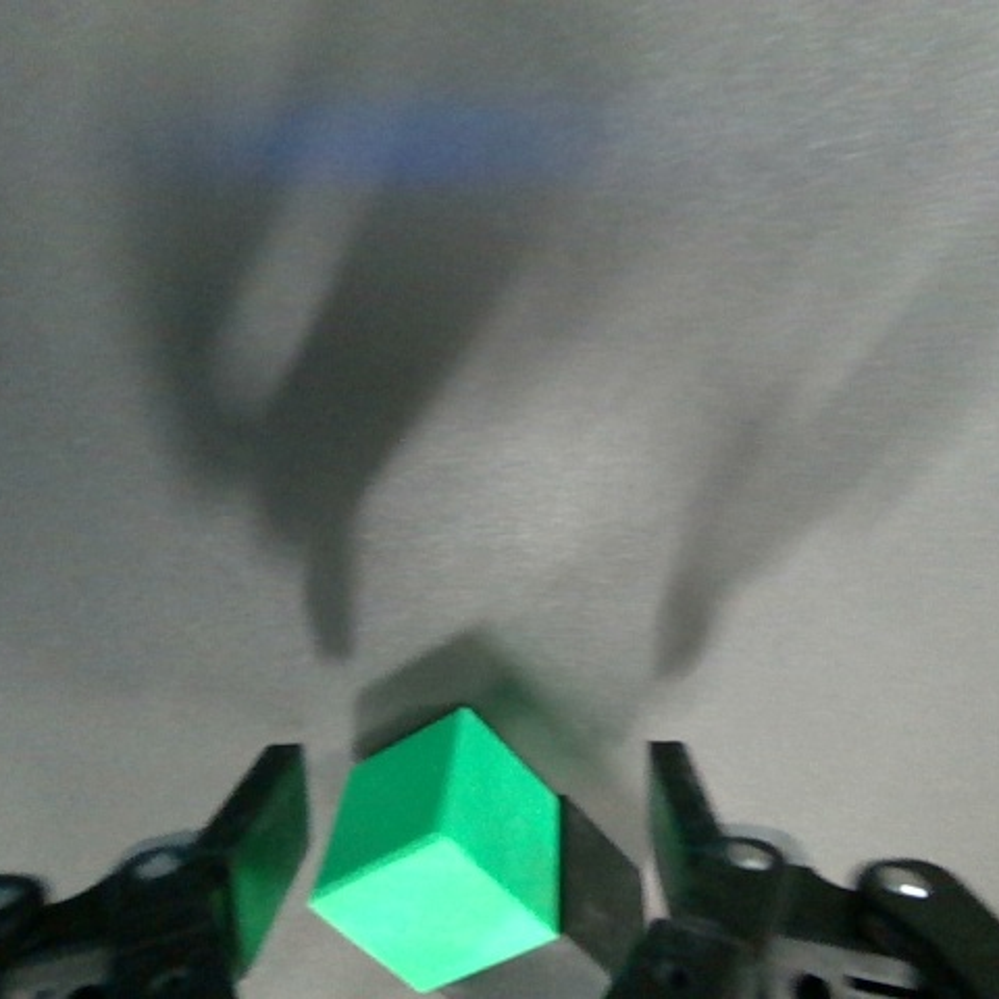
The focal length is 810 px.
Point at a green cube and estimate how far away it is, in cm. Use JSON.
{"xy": [442, 864], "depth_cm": 14.7}
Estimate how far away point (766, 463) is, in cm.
14.7
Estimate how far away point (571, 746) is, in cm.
18.3
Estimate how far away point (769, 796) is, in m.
0.187
